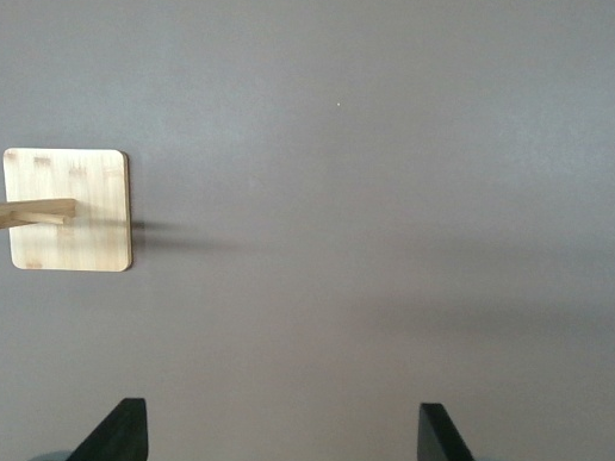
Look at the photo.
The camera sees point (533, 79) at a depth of 582 millimeters.
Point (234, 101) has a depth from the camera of 598 millimeters.
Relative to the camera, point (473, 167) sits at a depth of 596 millimeters.
